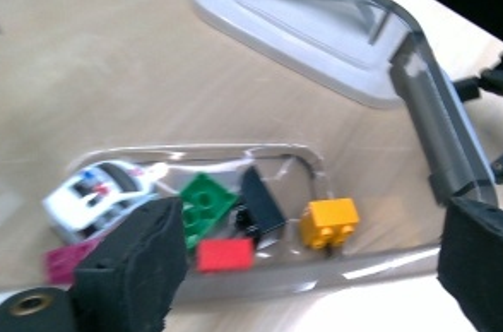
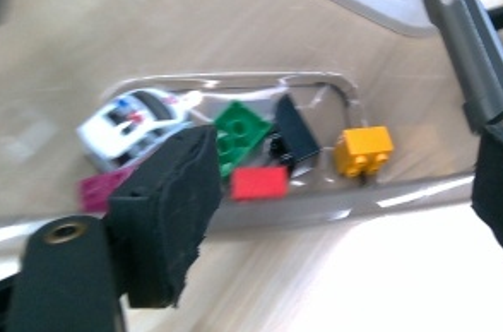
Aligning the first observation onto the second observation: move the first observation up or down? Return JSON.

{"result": "up"}

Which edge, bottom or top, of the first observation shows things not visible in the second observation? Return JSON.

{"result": "top"}

